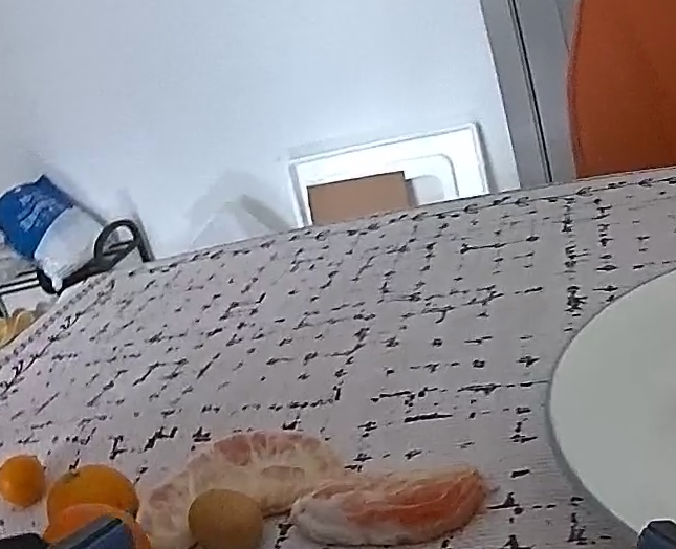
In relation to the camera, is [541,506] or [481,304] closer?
[541,506]

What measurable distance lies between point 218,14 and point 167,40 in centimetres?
15.5

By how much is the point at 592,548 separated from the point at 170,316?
14.58 inches

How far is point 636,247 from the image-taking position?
42.4 centimetres

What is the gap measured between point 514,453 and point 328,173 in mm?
1638

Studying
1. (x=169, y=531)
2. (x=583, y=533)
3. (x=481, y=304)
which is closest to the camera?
(x=583, y=533)

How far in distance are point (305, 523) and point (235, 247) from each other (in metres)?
0.40

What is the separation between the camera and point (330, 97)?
1847 millimetres

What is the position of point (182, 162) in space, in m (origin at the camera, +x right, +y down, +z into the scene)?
(-0.405, -0.294, 2.009)

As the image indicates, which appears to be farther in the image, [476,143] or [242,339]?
[476,143]

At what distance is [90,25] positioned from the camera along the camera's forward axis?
6.253 ft

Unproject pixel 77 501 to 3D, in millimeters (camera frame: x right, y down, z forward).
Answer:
(-105, 88, 290)

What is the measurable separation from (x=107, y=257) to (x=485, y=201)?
1.58m

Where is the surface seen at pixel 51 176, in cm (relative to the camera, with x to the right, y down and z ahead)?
(-81.2, -28.7, 211.3)

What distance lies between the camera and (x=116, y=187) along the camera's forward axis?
2084mm

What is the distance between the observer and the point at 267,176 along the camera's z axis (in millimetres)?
1967

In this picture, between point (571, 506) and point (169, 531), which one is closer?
point (571, 506)

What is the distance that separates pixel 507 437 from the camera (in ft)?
0.98

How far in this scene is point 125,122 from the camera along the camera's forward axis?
1997 mm

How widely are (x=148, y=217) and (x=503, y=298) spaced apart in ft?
5.92

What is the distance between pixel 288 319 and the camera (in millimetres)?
468

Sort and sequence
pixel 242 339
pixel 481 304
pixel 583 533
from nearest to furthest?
1. pixel 583 533
2. pixel 481 304
3. pixel 242 339

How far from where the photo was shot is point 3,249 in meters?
2.13
